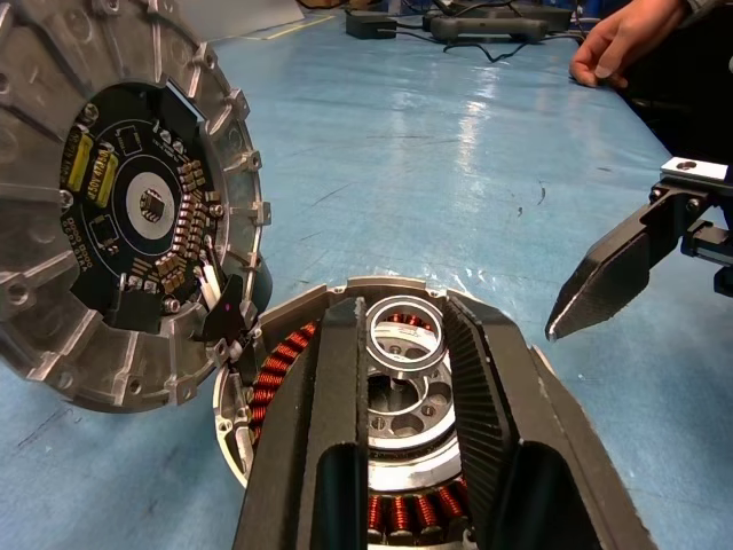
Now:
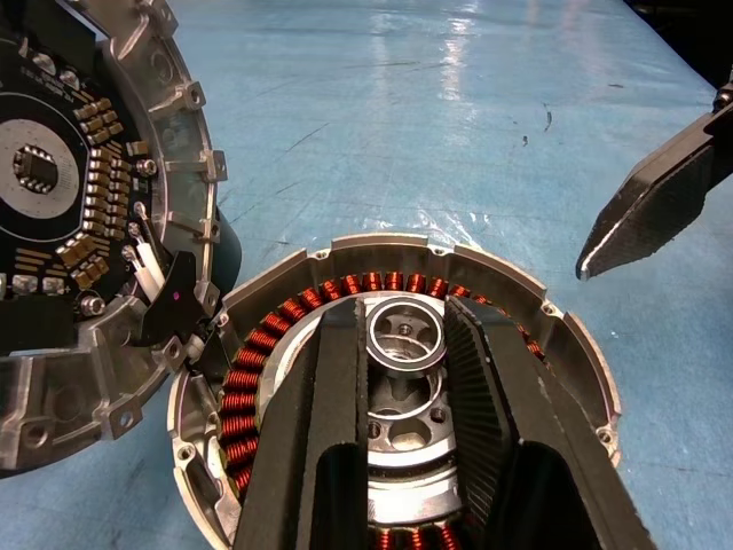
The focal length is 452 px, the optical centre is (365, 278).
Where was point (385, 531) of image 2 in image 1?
[375, 496]
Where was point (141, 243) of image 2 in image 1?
[207, 265]
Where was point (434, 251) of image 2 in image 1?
[430, 293]
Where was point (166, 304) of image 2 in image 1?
[220, 312]
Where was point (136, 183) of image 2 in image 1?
[208, 221]
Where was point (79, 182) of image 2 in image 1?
[174, 217]
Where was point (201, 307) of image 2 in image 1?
[242, 320]
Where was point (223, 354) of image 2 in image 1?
[254, 361]
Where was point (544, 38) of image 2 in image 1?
[546, 123]
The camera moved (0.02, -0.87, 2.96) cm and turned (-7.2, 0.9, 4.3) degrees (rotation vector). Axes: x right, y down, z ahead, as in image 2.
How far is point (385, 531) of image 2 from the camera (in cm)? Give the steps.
In image 1: (375, 496)
Lens distortion: small
Corrected for the turn = (375, 496) rotated by (7.2, -0.9, -4.3) degrees = (381, 429)
Shift in y = 429 − 531 = -102 px
Pixels from centre = 429 − 278 = 151 px
Depth = (focal length × move down − pixels from centre × move ahead) ÷ shift = (452 × (-0.87) − 151 × 2.96) ÷ (-102) = (-393.24 − 446.96) ÷ (-102) = -840.2 ÷ (-102) = 8.2 cm
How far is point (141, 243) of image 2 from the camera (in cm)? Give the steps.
In image 1: (207, 265)
Lens distortion: small
Corrected for the turn = (207, 265) rotated by (7.2, -0.9, -4.3) degrees = (195, 220)
Shift in x = 195 − 141 = 54 px
Pixels from centre = 195 − 365 = -170 px
Depth = (focal length × move right − pixels from centre × move ahead) ÷ shift = (452 × 0.02 − (-170) × 2.96) ÷ 54 = (9.04 − (-503.2)) ÷ 54 = 512.24 ÷ 54 = 9.5 cm
